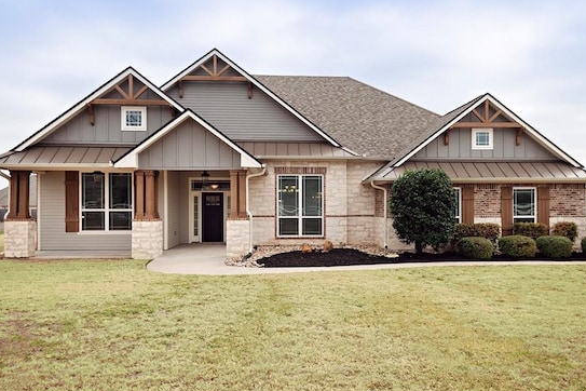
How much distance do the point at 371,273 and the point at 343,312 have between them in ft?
13.1

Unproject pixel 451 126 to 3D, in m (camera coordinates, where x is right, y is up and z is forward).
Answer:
(6.07, 2.62, 15.72)

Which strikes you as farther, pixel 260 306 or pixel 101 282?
pixel 101 282

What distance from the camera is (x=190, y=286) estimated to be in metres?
9.45

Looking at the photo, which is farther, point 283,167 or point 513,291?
point 283,167

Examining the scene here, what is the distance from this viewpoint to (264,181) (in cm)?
1595

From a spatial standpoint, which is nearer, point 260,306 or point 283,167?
point 260,306

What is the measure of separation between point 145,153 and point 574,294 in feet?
40.8

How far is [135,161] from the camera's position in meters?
13.5

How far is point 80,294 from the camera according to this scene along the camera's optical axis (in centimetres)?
866

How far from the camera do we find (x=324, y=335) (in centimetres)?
595

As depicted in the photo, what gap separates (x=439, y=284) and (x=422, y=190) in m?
4.51

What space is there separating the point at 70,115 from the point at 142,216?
4.82 meters

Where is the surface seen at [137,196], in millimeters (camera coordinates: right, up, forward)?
(-5097, -14, 13864)

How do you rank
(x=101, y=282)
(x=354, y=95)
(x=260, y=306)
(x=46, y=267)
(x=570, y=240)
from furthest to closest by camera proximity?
(x=354, y=95) > (x=570, y=240) > (x=46, y=267) > (x=101, y=282) > (x=260, y=306)

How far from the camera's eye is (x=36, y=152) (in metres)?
14.9

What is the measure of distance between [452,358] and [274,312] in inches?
123

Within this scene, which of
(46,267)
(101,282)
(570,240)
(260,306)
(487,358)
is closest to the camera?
(487,358)

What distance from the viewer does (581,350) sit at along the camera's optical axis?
17.2 feet

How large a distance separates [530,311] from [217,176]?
12.9 metres

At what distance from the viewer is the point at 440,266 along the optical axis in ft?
40.0

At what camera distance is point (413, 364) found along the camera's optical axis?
4842 mm

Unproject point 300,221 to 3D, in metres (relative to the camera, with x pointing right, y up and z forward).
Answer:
(0.30, -1.02, 16.10)
